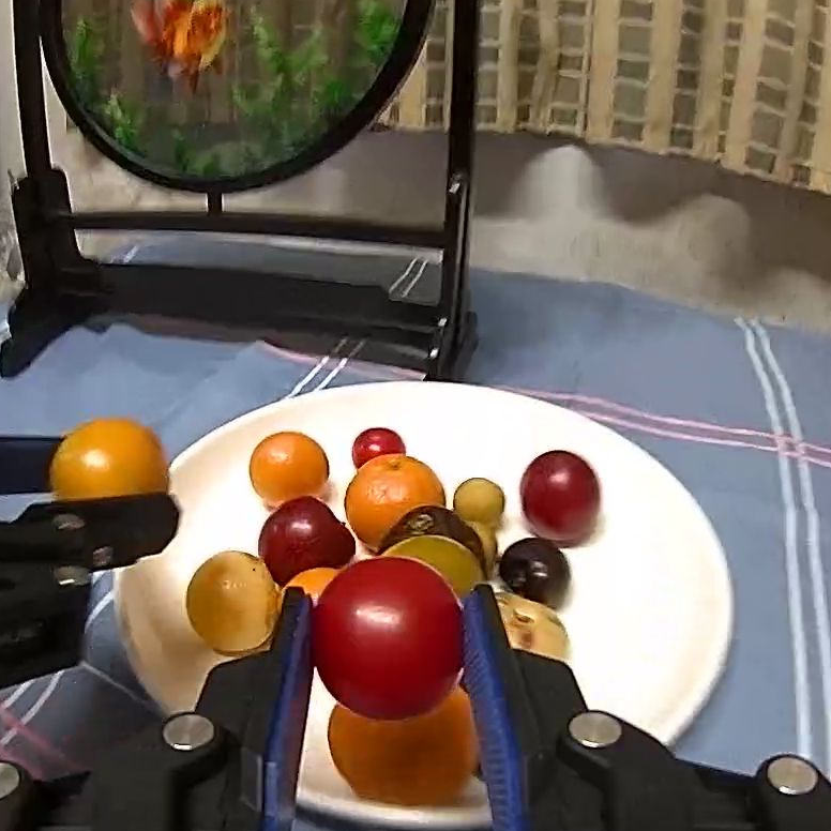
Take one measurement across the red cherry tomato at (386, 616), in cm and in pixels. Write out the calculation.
Actual size ~ 3.1 cm
Opposite edges: (386, 558), (386, 719)
Size in the image = 719 - 558 = 161 px
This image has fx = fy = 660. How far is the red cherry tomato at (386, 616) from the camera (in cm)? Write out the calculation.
Depth = focal length * actual size / size in the image = 660 * 3.1 / 161 = 12.7 cm
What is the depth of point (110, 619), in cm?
25.8
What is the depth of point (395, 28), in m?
0.327
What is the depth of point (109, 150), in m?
0.414
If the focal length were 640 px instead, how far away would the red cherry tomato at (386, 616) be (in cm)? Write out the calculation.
Depth = focal length * actual size / size in the image = 640 * 3.1 / 161 = 12.3 cm
